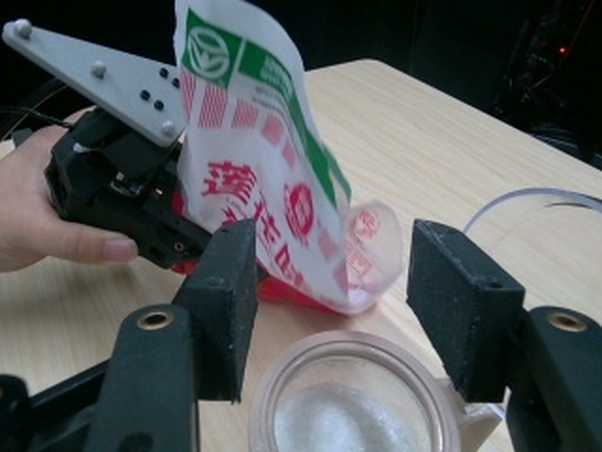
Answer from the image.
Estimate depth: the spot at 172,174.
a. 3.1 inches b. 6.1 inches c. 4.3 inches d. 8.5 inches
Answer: d.
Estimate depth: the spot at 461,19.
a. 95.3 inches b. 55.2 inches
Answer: b.
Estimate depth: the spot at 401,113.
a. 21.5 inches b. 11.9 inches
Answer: a.
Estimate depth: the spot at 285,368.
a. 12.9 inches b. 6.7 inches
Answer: b.
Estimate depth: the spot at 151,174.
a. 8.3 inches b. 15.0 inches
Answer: a.
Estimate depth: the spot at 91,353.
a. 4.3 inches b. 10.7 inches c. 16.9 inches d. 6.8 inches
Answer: b.
